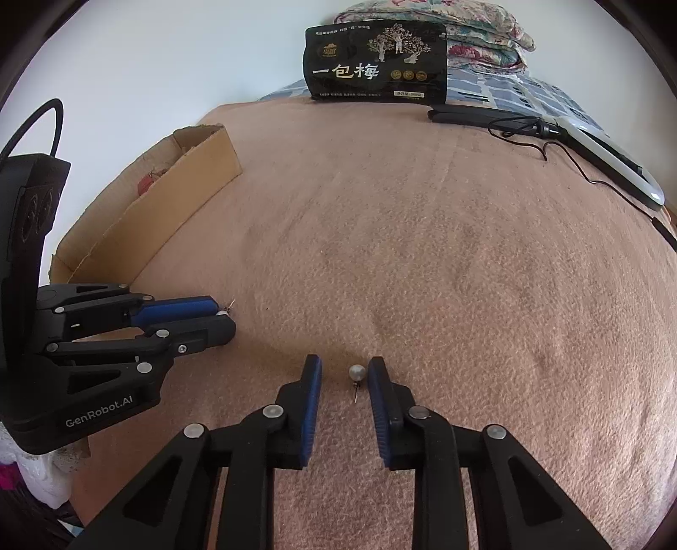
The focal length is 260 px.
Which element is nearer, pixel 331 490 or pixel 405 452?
pixel 405 452

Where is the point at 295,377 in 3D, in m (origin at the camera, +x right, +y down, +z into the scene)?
(-0.024, 0.044, 0.130)

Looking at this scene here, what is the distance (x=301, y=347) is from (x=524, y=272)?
0.15 m

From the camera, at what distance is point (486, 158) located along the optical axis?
214 mm

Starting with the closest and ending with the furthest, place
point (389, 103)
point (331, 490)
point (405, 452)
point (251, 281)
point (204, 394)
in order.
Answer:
point (405, 452)
point (331, 490)
point (204, 394)
point (251, 281)
point (389, 103)

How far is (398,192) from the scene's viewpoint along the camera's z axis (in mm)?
196

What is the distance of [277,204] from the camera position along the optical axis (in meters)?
0.21

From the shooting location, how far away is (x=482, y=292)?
0.448 feet

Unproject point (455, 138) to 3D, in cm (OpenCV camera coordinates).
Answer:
(13.4, -18.0, 24.2)

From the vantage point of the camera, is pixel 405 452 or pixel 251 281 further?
pixel 251 281

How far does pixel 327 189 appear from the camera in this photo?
21.1 cm

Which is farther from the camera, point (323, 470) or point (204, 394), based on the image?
point (204, 394)

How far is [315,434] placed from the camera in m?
0.11

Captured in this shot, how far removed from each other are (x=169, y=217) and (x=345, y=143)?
0.671 feet

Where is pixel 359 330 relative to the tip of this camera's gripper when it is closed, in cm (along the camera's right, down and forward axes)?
(0.9, -1.7, 0.9)

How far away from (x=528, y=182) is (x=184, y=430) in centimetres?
30.2

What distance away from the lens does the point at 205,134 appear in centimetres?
24.7

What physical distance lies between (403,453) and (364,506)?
5.9cm

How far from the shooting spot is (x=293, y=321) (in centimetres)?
14.8

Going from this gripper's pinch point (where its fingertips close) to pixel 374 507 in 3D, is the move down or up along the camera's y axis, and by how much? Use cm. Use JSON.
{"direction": "down", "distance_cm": 6.1}

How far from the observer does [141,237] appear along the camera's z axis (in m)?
0.19

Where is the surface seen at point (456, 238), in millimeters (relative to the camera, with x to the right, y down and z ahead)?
(79, -37, 162)

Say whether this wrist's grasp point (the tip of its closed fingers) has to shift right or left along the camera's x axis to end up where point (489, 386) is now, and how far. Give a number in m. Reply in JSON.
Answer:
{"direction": "right", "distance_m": 0.073}

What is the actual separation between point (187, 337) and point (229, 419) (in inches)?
1.96

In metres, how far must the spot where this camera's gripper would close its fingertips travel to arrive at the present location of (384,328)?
0.03

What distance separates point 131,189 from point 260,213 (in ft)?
0.84

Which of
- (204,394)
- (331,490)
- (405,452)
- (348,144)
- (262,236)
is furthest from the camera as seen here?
(348,144)
